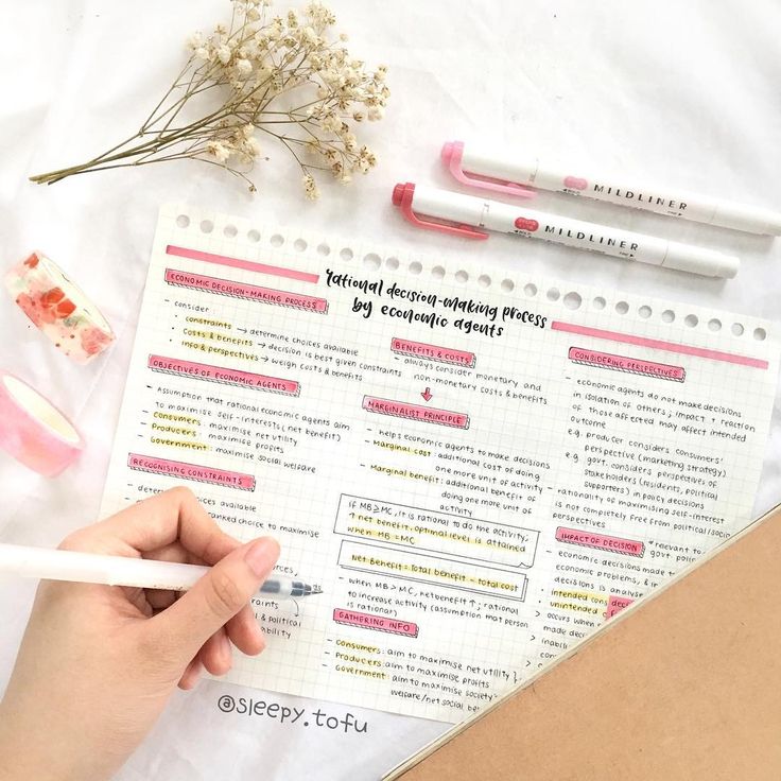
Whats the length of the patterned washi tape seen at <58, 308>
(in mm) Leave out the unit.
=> 48
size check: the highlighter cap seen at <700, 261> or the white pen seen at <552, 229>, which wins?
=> white pen
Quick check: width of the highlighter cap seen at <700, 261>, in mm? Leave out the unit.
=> 10
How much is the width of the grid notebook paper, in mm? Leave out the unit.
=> 257
